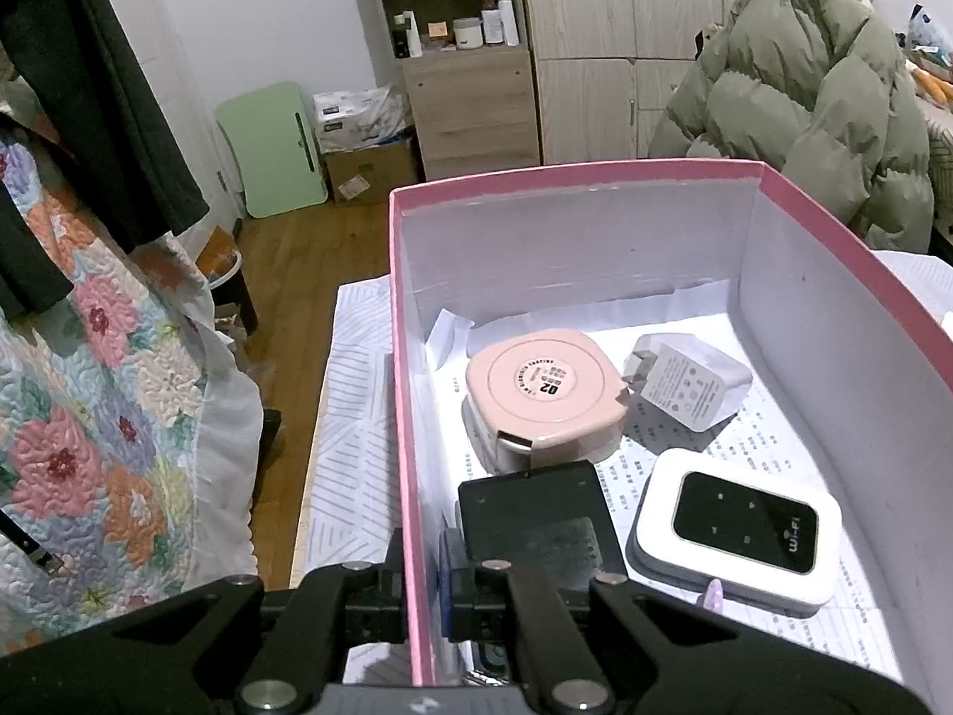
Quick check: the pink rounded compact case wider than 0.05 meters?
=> Yes.
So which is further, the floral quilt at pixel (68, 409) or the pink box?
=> The floral quilt.
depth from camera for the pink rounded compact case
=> 0.23 meters.
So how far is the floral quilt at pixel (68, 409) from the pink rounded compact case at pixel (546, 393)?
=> 0.66 meters.
